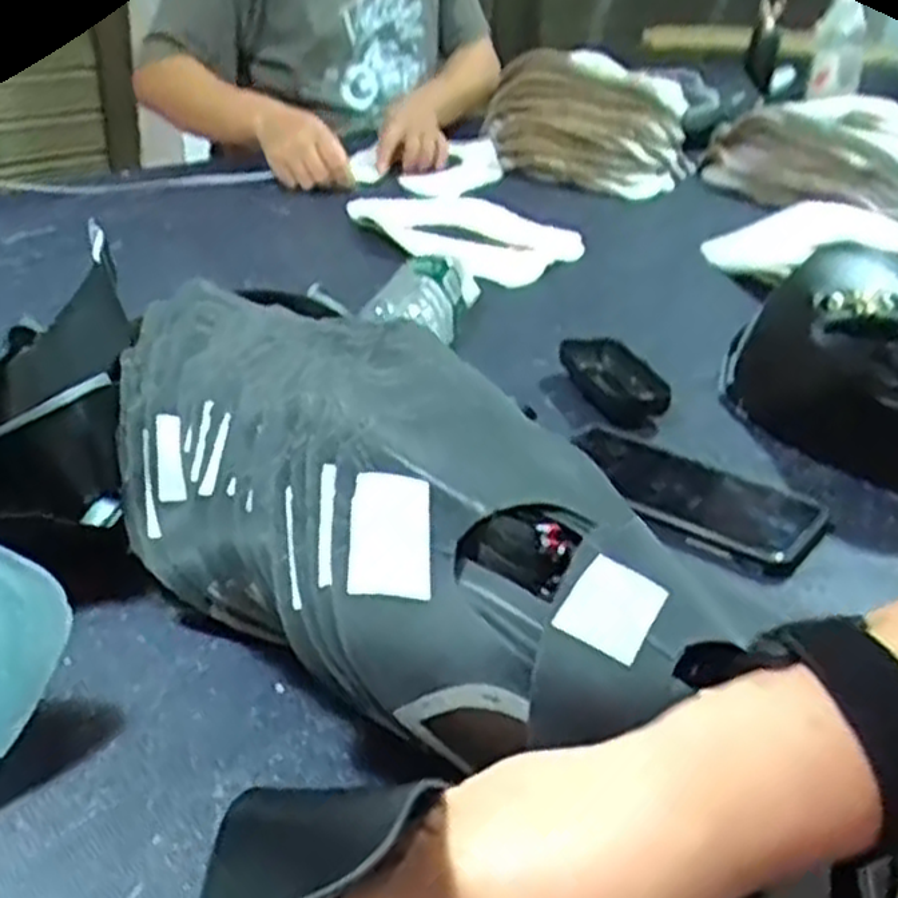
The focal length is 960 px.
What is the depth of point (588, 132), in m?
1.246
